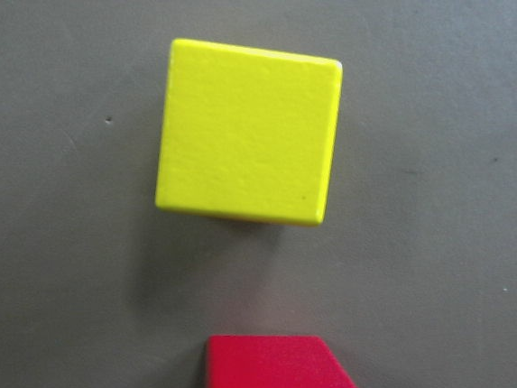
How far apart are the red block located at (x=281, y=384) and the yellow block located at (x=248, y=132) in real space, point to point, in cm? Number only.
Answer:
7.9
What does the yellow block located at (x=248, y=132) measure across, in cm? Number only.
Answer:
4.9
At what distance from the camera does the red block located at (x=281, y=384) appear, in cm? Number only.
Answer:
13.3
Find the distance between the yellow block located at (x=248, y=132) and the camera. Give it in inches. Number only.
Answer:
4.7
